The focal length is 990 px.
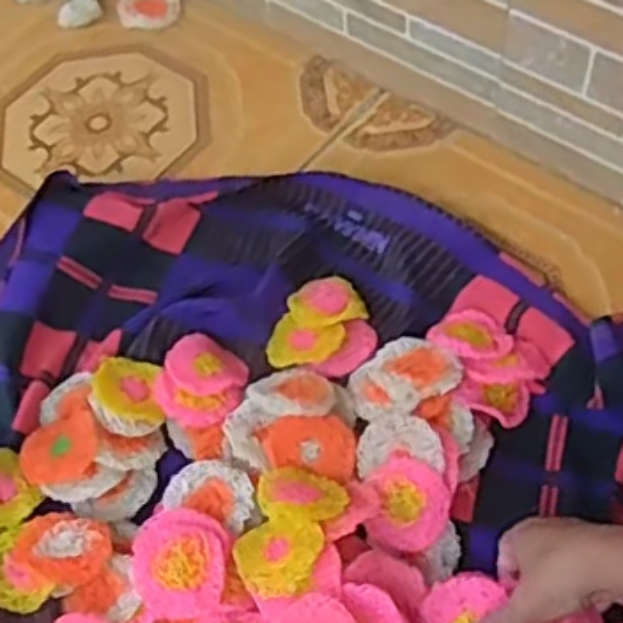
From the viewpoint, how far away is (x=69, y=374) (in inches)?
30.70

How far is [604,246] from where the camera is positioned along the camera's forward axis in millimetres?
824

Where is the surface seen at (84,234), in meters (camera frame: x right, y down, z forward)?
(-0.190, -0.063, 0.822)

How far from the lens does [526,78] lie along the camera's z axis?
82.2 cm

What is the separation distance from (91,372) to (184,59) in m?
0.357

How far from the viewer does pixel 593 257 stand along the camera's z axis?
818 mm

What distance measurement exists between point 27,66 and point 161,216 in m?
0.263

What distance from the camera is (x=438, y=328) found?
2.541ft

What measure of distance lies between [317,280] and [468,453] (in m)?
0.188

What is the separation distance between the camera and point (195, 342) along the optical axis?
778 mm

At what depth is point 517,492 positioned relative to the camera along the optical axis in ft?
2.286

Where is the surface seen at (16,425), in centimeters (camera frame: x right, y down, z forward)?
(-22.5, 8.7, 74.0)

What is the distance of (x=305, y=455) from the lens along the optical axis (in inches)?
27.93

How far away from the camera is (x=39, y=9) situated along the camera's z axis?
1.029m

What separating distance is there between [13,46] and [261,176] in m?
0.318

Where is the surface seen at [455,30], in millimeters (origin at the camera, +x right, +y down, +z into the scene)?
(118, -229, 838)
